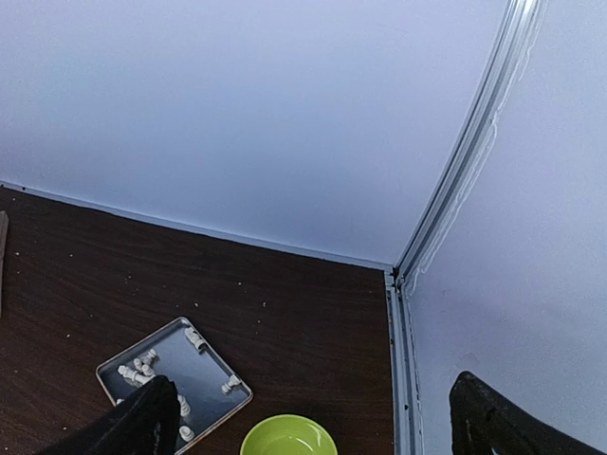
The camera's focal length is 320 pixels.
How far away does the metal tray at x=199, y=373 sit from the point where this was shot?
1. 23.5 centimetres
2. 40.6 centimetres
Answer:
2
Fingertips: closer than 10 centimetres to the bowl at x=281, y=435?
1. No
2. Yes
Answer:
1
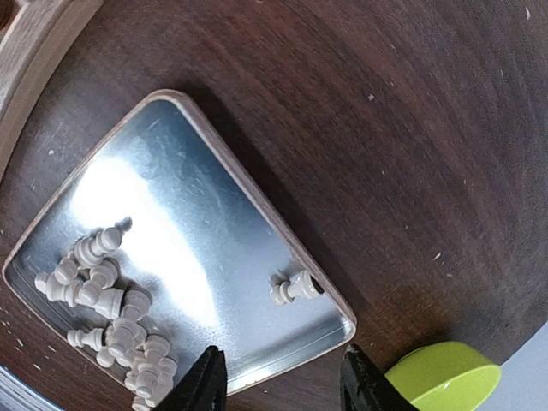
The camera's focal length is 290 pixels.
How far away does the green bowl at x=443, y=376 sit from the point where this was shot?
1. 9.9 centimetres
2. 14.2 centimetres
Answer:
2
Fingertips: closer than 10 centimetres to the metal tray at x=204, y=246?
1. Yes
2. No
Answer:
1
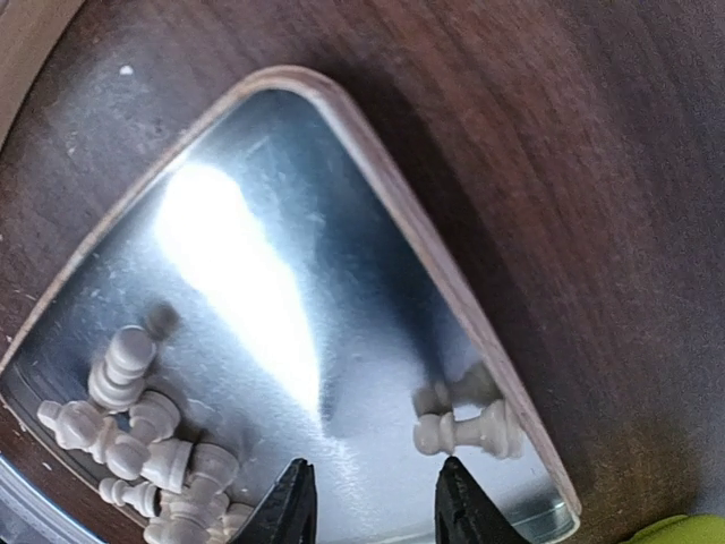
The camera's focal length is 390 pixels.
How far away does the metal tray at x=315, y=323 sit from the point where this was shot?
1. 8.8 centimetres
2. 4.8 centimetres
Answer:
1
